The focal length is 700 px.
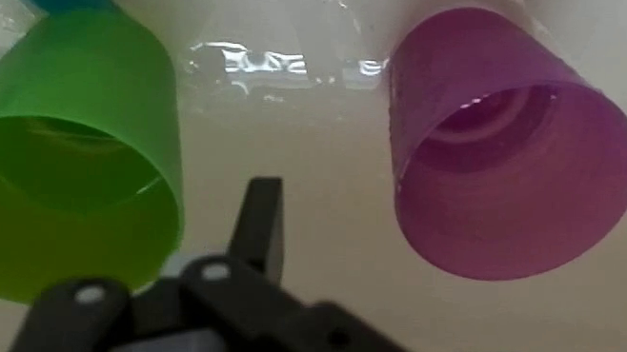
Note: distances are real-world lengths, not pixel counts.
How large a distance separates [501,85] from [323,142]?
0.116 m

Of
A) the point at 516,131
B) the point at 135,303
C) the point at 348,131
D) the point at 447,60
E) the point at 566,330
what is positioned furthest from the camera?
the point at 566,330

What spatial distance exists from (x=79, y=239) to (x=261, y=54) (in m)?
0.098

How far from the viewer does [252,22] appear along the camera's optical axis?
27.2cm

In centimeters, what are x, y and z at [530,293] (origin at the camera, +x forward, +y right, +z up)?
(36.7, 11.4, -6.1)

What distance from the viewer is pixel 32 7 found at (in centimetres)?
26.3

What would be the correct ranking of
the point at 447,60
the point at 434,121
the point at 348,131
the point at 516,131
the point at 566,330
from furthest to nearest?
1. the point at 566,330
2. the point at 348,131
3. the point at 516,131
4. the point at 447,60
5. the point at 434,121

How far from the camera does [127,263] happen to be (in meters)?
0.235

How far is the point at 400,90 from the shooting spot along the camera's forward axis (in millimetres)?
249

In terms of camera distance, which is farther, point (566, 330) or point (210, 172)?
point (566, 330)

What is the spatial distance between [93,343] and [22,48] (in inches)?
6.71

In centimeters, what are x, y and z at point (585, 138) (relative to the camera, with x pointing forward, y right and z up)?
(23.0, 9.1, 1.3)

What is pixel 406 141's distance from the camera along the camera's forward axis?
0.698ft

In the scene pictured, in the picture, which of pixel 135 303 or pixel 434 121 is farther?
pixel 434 121

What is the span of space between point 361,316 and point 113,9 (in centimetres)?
19.7

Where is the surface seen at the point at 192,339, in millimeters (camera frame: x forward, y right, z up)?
(114, -19, -26)

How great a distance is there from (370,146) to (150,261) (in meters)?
0.117

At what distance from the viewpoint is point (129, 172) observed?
266 mm

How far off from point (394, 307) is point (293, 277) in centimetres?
5.8

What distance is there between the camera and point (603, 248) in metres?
0.352

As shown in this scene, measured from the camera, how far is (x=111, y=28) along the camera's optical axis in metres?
0.250

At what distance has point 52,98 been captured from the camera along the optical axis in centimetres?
19.6

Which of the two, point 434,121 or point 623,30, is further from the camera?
point 623,30
